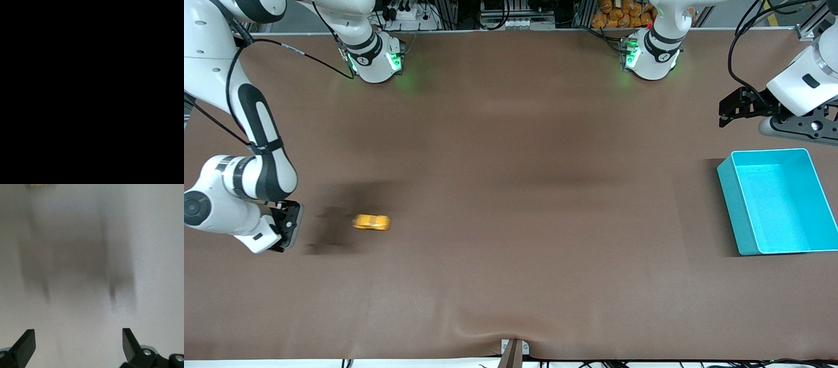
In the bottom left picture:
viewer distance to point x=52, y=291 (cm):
20.9
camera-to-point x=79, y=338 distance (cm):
22.0
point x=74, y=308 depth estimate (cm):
21.1
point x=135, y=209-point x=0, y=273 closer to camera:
point x=135, y=209
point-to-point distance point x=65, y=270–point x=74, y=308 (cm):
5.6
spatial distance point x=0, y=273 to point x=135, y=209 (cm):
20.1
